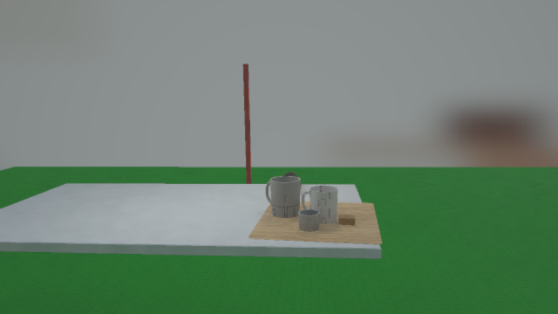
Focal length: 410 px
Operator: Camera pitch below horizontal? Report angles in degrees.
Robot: 9
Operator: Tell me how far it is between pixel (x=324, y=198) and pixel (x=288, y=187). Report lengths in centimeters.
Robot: 12
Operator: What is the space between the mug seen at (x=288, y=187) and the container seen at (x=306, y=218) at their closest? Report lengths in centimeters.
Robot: 8
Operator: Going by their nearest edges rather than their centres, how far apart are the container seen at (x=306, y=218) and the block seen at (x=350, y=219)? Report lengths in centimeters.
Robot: 6
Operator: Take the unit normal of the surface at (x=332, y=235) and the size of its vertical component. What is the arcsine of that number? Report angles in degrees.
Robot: 90
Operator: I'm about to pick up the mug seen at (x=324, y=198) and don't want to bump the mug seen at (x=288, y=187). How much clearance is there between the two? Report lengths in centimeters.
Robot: 1
